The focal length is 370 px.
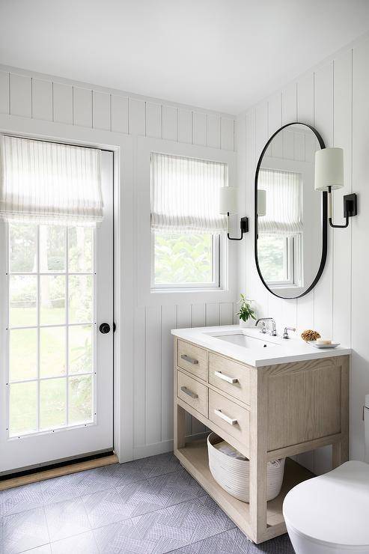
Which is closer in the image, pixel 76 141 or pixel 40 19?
pixel 40 19

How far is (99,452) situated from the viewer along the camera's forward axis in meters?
2.60

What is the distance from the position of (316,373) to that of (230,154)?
1754 mm

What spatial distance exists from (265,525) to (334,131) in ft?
6.73

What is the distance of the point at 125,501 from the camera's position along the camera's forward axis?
2100 millimetres

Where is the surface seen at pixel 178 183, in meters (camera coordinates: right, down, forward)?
(-0.04, -0.68, 2.70)

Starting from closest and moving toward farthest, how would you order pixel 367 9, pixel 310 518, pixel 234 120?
pixel 310 518
pixel 367 9
pixel 234 120

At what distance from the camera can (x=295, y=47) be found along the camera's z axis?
6.58ft

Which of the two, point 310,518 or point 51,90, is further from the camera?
point 51,90

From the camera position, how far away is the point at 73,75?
231cm

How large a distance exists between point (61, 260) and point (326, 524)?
1.98m

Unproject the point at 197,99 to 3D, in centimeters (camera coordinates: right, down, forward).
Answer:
(9, -124, 262)

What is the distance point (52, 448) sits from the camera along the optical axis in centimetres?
244

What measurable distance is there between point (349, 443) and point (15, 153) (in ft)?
8.27

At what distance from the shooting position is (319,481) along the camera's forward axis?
1.57m

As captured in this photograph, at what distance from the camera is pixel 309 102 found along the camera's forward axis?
2225mm

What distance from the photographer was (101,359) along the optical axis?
101 inches

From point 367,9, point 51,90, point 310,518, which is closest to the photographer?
point 310,518

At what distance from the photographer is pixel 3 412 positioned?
2.30m

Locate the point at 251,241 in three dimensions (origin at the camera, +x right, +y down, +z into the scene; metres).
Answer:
(0.49, -0.26, 2.73)

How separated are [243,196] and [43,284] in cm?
156

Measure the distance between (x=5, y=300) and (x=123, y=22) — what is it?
1.66 m

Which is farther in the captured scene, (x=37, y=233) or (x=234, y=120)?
(x=234, y=120)
